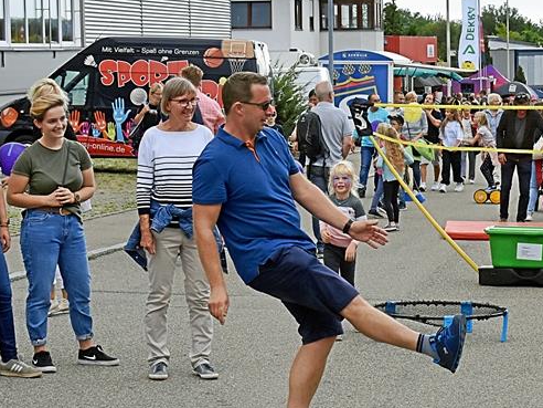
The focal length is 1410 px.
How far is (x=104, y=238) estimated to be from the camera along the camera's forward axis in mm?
17037

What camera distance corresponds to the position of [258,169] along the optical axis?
6702mm

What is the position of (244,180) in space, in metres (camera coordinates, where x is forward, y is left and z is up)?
(6.65, 0.13, 0.11)

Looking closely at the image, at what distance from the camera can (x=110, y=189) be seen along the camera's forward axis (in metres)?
24.3

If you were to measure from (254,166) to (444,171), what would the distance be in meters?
21.4

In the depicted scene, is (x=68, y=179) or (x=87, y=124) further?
(x=87, y=124)

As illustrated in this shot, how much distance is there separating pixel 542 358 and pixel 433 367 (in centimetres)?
82

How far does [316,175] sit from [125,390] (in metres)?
6.94

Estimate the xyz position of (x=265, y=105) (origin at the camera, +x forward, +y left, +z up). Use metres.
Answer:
(6.75, 0.03, 0.47)

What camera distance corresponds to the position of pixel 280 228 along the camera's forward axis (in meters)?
6.64

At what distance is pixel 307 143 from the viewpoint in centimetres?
1481

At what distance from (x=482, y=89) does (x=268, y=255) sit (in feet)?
147

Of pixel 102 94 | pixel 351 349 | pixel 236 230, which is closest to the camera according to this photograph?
pixel 236 230

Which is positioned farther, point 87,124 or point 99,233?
point 87,124

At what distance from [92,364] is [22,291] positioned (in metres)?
3.65

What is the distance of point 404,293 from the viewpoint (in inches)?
490

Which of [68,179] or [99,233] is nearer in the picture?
[68,179]

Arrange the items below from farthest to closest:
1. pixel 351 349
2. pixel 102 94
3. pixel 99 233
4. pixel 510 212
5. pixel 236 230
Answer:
pixel 102 94 > pixel 510 212 > pixel 99 233 > pixel 351 349 > pixel 236 230

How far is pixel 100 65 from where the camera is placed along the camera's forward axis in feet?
93.3

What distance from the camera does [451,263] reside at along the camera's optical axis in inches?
574

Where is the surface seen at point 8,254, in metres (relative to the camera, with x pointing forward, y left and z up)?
(14.86, 2.71, -0.52)

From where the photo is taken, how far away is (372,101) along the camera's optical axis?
57.2 ft

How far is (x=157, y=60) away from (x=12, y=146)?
17.7m
